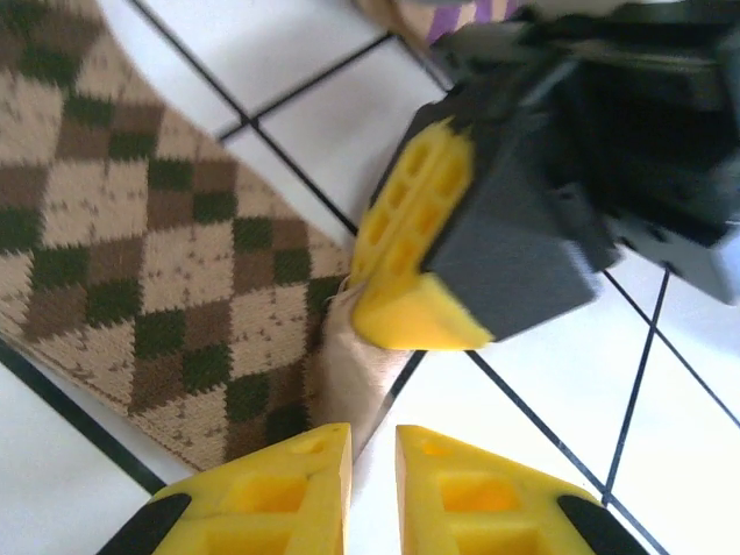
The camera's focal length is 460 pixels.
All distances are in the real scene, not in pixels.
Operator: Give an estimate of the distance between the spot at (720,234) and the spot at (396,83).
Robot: approx. 5.8 in
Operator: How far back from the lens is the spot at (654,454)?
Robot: approx. 8.2 in
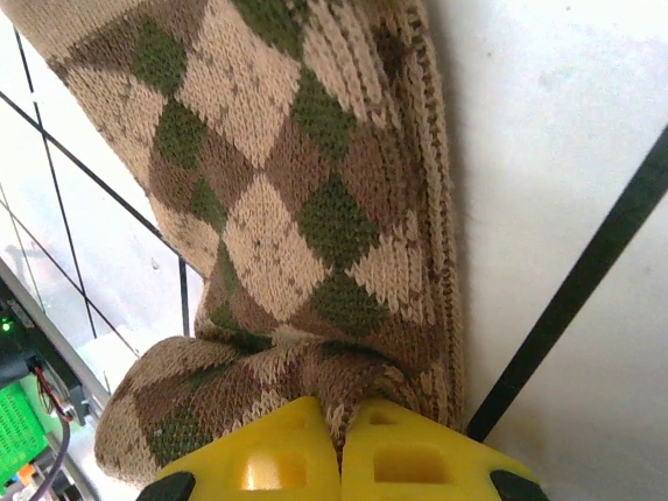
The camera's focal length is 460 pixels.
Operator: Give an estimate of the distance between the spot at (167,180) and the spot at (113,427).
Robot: approx. 2.3 in
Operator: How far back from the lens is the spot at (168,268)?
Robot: approx. 6.3 in
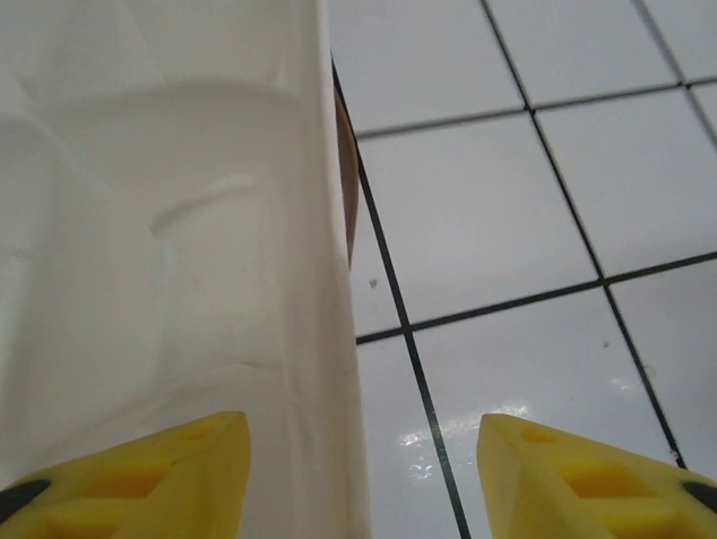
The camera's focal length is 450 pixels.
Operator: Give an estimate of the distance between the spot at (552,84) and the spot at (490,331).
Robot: approx. 5.8 in
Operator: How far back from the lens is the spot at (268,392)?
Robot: approx. 7.1 in
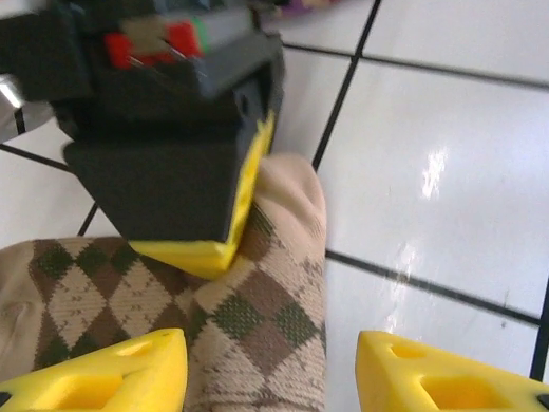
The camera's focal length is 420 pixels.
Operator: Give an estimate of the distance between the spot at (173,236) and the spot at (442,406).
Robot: approx. 3.5 in
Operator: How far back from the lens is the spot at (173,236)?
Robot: approx. 5.2 in
